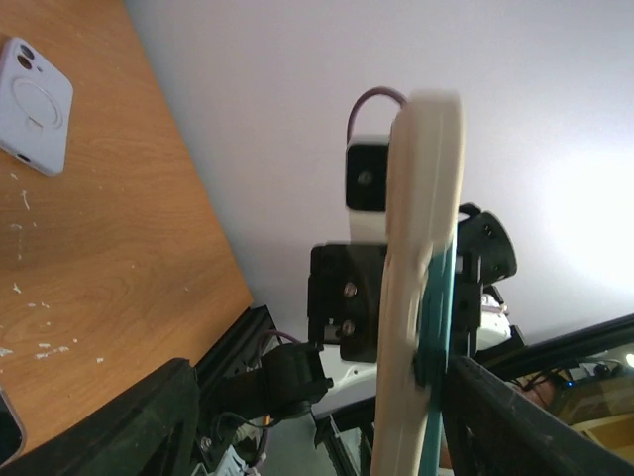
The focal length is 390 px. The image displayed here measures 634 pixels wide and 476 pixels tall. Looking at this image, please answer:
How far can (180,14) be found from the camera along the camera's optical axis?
792mm

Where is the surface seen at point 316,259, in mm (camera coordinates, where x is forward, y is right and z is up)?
(237, 2, -12)

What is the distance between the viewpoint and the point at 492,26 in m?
0.70

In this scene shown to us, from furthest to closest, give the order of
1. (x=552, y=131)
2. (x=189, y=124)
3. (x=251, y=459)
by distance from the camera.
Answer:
(x=189, y=124) > (x=552, y=131) > (x=251, y=459)

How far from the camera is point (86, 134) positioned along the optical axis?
480 mm

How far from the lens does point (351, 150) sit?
21.3 cm

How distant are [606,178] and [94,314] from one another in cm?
84.5

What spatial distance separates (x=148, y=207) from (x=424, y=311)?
53.8cm

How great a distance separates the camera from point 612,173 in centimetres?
70.3

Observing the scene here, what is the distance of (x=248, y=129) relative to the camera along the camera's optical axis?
796 millimetres

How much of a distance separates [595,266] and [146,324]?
0.79m

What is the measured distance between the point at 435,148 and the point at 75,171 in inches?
18.41

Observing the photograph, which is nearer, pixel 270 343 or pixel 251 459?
pixel 251 459

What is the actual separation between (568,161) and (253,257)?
2.090ft

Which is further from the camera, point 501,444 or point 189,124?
point 189,124

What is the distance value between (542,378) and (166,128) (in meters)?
0.84

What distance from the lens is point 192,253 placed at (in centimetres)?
63.0

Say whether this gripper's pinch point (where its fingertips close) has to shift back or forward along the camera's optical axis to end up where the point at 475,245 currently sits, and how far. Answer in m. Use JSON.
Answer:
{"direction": "forward", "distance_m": 0.195}

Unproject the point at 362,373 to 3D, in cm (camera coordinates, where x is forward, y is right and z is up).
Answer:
(49.8, 6.2, -17.2)

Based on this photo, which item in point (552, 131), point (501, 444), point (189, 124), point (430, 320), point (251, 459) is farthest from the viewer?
point (189, 124)

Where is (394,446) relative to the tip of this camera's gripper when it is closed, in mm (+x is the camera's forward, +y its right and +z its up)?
(1, 19, -17)

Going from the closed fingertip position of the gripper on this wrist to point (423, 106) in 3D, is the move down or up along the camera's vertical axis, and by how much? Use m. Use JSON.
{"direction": "up", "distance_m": 0.063}

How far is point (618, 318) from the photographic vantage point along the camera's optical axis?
0.74m

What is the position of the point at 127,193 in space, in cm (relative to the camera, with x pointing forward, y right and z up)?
(51.6, -25.0, 6.1)

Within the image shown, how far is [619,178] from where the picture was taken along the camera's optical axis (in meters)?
0.70

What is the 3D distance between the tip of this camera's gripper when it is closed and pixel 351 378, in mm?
431

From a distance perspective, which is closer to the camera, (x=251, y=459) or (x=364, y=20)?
(x=251, y=459)
